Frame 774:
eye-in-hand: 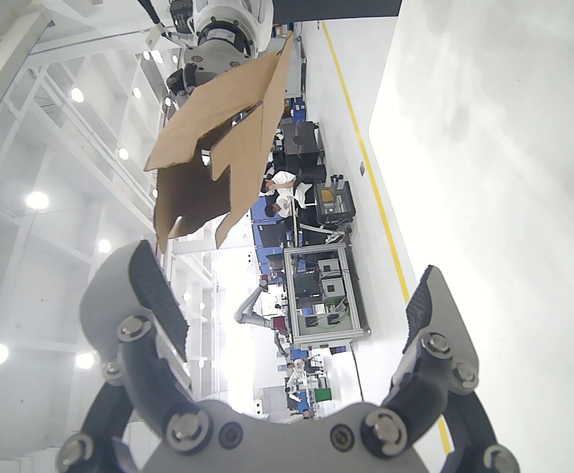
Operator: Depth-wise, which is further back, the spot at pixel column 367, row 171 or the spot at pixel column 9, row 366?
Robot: spot at pixel column 9, row 366
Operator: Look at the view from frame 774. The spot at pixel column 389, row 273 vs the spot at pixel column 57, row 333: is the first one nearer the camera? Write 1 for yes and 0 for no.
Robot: 1
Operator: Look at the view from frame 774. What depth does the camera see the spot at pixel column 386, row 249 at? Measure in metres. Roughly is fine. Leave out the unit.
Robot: 2.3
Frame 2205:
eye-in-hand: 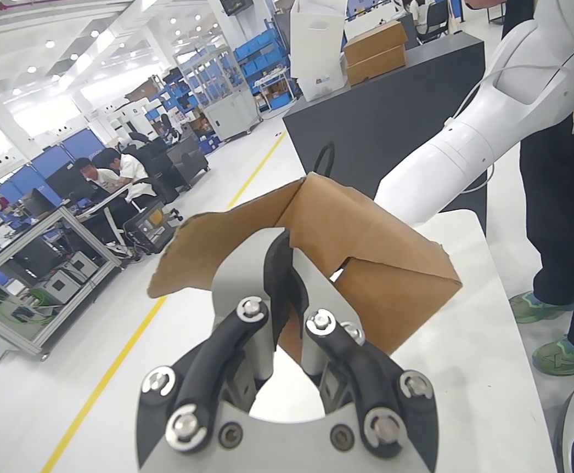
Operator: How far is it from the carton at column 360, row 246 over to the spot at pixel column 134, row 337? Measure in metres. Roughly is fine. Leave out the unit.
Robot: 2.2
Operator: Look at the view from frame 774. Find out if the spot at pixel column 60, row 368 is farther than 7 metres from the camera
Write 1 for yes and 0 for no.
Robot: 0
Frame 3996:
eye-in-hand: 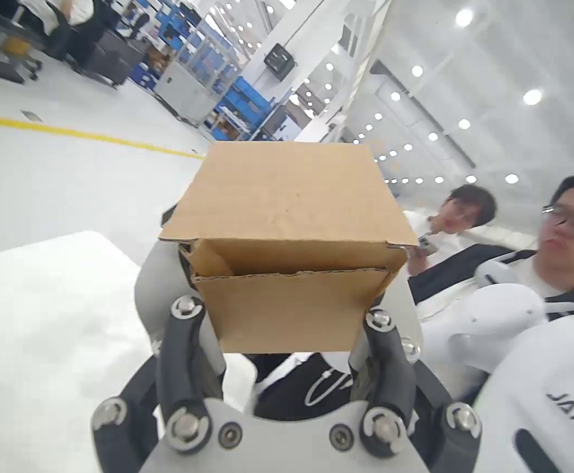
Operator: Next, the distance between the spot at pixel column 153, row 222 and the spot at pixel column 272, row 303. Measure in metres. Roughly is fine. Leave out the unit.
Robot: 2.4
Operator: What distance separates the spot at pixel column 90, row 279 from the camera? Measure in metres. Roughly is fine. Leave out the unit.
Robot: 0.6
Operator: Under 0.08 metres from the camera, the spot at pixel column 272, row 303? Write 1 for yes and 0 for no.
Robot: 0
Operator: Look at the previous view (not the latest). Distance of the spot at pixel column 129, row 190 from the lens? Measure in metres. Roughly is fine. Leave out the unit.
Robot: 3.1
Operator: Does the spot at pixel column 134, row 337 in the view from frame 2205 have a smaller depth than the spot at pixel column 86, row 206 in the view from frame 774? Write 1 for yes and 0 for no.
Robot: 1
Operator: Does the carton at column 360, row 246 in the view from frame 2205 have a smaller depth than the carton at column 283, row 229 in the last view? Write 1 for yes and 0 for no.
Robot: 0
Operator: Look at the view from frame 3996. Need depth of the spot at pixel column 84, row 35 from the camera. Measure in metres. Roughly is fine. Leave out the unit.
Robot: 3.1
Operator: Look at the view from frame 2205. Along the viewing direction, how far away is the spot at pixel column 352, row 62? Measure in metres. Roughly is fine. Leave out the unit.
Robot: 1.0
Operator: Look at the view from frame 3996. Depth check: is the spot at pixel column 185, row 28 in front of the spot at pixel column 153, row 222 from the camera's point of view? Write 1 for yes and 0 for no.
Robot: 0
